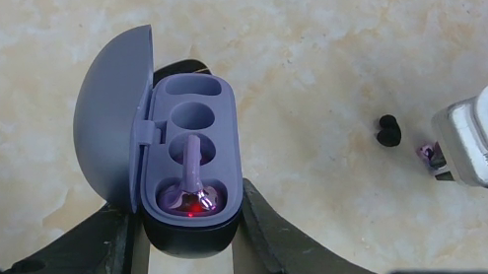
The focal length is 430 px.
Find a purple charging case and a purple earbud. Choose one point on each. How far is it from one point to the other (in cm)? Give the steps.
Purple charging case: pixel (137, 118), depth ≈ 10.7 cm
Purple earbud: pixel (189, 199), depth ≈ 10.7 cm
Gap across the image ≈ 2.4 cm
Depth gap = 10.7 − 10.7 = 0.0 cm
Straight-line distance = √(gap across the image² + depth gap²) = √(2.4² + 0.0²) = 2.4 cm
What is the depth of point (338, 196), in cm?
33.6
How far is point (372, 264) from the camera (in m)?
0.326
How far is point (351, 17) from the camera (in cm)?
38.7
